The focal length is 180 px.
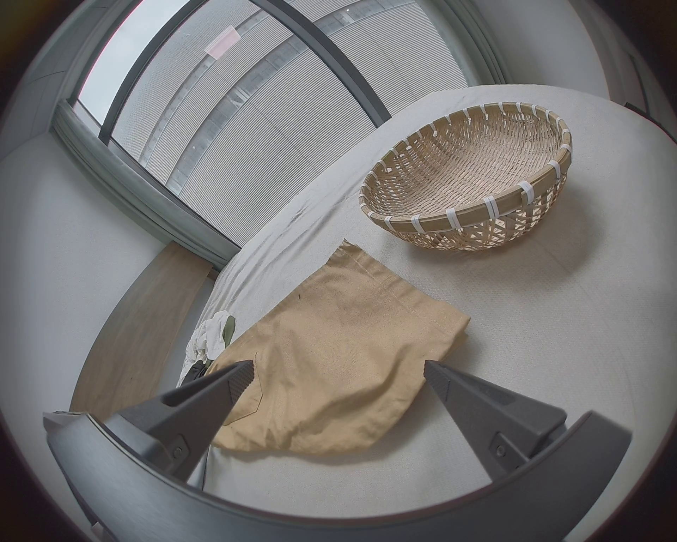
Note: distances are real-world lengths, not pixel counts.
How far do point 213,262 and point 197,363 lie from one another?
1042 mm

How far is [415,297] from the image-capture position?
0.547 feet

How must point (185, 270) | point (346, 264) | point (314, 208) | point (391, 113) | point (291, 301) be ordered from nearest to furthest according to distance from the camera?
point (346, 264) → point (291, 301) → point (314, 208) → point (391, 113) → point (185, 270)

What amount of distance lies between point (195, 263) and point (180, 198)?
1.659 feet

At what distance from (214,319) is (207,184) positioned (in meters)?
1.03

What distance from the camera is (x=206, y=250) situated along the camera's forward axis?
1.18 m

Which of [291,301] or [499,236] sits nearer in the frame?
[499,236]

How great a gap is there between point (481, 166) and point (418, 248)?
0.18 m

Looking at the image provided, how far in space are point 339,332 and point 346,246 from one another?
5.43 inches

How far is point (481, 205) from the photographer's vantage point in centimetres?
9.9

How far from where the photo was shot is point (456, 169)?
0.24 metres

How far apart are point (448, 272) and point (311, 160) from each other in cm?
115.4

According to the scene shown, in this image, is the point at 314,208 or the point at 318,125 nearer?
the point at 314,208

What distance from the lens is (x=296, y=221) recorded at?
65.4 centimetres

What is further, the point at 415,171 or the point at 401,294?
the point at 415,171

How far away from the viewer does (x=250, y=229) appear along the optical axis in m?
1.24

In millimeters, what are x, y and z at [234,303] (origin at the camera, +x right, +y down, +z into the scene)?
(-376, 115, 608)

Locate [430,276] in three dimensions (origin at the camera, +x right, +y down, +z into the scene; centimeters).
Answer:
(10.1, 0.5, 18.6)

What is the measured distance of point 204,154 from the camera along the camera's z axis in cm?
90.5

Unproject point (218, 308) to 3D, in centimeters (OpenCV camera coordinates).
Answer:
(-54.6, 16.6, 73.5)

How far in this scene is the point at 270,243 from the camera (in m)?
0.72

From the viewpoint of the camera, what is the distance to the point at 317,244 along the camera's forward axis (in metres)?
0.42

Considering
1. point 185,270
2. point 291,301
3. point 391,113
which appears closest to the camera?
point 291,301
